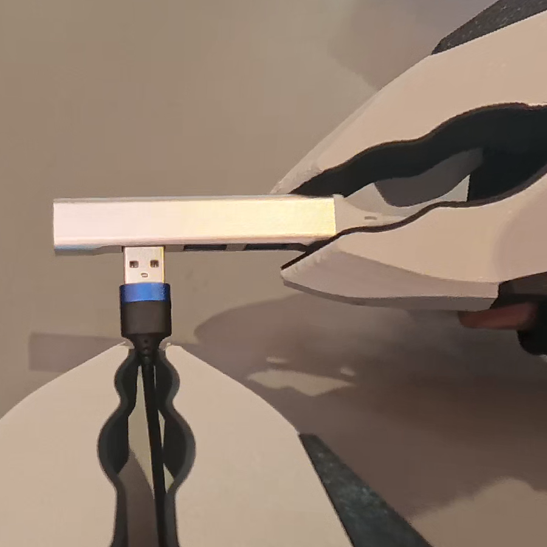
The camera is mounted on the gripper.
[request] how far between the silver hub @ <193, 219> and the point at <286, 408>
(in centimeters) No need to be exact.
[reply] 9
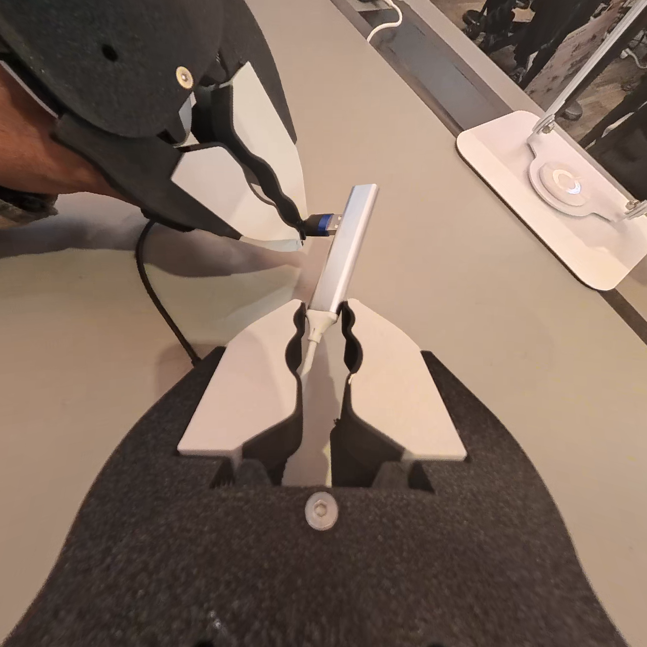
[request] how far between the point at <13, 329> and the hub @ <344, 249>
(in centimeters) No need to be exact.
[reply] 20
